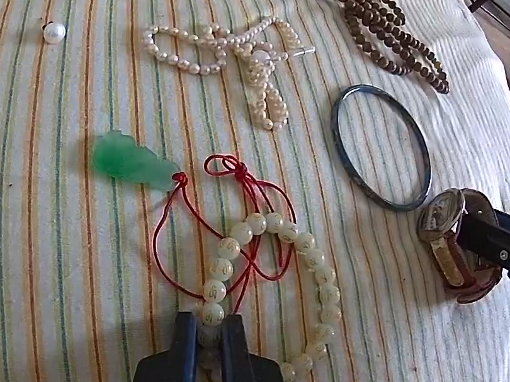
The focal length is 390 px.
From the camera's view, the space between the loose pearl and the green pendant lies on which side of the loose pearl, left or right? Right
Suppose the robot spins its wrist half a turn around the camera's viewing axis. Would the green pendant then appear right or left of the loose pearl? Left
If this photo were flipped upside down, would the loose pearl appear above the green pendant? No
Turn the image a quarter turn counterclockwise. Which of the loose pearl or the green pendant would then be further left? The loose pearl
